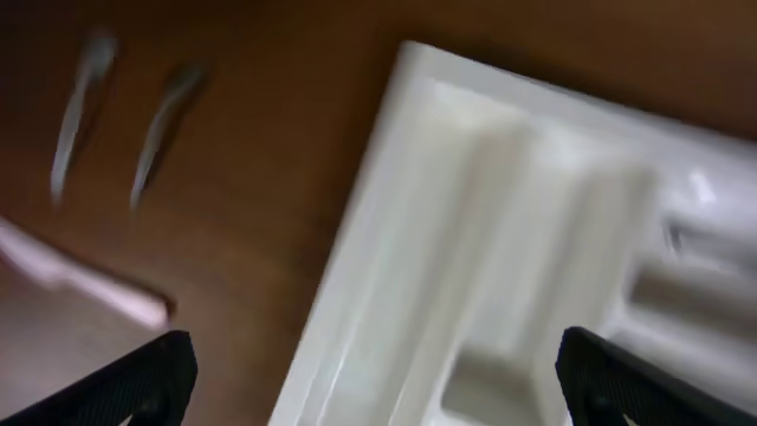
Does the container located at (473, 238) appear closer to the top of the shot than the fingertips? yes
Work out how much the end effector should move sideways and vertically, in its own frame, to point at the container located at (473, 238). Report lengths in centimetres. 7.1 cm to the right and 7.2 cm down
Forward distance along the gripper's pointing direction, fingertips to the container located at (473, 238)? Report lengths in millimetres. about 182 mm
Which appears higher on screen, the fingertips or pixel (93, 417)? the fingertips
